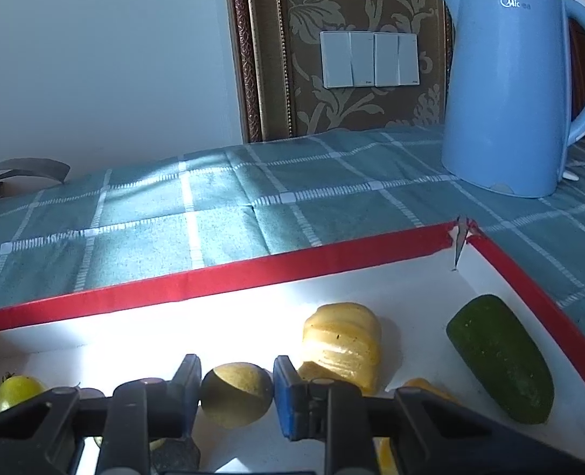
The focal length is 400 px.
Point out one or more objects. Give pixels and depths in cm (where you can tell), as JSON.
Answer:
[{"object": "green cucumber", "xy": [500, 358], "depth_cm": 15.9}, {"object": "yellow-green round fruit", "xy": [235, 395], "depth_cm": 12.5}, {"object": "green-yellow tomato", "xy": [16, 391]}, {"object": "yellow starfruit", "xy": [341, 352], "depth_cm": 17.1}, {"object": "blue electric kettle", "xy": [514, 85], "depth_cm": 33.7}]

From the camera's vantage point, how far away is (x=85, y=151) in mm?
564

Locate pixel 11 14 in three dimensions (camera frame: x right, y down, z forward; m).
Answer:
(-0.408, -0.355, 0.428)

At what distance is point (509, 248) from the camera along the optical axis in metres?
0.290

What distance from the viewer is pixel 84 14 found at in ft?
1.544

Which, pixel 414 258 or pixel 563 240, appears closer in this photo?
pixel 414 258

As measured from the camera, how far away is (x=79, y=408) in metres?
0.079

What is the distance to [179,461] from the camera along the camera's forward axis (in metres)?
0.127

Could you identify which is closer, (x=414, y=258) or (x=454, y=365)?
(x=454, y=365)

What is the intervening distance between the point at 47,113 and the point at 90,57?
4.44 inches

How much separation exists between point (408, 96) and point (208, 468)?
0.635 meters

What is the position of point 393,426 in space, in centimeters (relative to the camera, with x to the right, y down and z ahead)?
(2.6, 4.5, 8.7)

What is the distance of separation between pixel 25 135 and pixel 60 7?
0.214 metres

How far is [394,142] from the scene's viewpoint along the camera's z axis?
0.493 m

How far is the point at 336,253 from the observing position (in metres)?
0.229

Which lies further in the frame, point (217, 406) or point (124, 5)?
point (124, 5)

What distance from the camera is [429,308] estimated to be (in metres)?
0.222

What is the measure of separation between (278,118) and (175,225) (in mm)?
305
